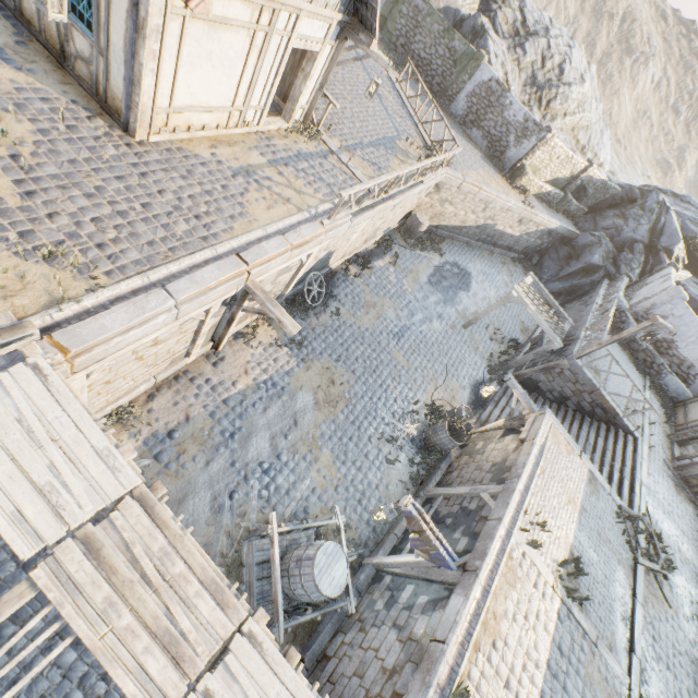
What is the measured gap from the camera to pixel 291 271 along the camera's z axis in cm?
996

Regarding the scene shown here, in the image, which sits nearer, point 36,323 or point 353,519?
point 36,323

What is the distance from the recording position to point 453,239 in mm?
21469

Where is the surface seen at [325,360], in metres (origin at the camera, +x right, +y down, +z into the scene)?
(-0.78, 0.38, 11.54)

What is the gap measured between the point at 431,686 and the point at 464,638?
3.31ft

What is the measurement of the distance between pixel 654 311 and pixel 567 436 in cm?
1214

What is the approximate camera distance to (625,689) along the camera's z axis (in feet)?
24.0

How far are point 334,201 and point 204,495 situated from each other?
8.40 m

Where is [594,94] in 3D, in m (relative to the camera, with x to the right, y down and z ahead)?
(21.83, -22.61, 30.98)

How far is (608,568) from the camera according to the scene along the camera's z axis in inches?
353

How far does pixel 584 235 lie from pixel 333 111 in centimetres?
2053

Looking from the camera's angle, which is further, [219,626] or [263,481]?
[263,481]

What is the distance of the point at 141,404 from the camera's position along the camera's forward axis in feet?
26.3

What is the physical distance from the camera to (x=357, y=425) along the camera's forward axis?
35.9 ft

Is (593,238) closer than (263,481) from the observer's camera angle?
No

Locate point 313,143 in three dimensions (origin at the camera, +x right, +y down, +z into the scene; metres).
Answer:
(-1.14, -6.63, 11.26)

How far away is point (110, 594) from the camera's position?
374cm

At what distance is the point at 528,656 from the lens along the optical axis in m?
6.45

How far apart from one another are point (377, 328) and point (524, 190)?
1651cm

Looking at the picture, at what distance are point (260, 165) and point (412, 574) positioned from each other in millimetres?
10639

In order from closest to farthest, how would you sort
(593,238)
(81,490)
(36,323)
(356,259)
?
(81,490) → (36,323) → (356,259) → (593,238)

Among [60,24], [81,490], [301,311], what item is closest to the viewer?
[81,490]

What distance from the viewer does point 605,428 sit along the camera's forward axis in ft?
47.4
